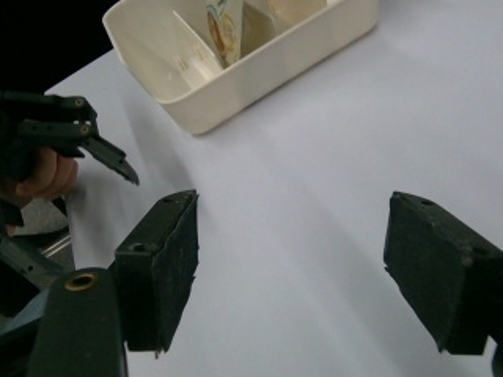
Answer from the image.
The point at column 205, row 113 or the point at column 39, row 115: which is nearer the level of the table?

The one that's lower is the point at column 205, row 113.

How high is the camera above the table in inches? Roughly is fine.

The camera is 8 inches above the table.

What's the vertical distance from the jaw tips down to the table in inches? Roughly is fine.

The tool tip's height over the table is 4 inches.

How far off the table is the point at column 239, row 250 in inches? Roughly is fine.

Relative to the table, the height of the point at column 239, row 250 is 0 inches.

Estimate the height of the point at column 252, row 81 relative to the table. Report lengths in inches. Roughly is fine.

Measured up from the table, the point at column 252, row 81 is at 1 inch.

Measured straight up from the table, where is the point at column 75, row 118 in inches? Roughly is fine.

The point at column 75, row 118 is 3 inches above the table.

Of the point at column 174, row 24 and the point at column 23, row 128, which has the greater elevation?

Of the point at column 174, row 24 and the point at column 23, row 128, the point at column 23, row 128 is higher.

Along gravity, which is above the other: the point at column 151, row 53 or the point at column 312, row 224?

Of the point at column 151, row 53 and the point at column 312, row 224, the point at column 151, row 53 is higher.

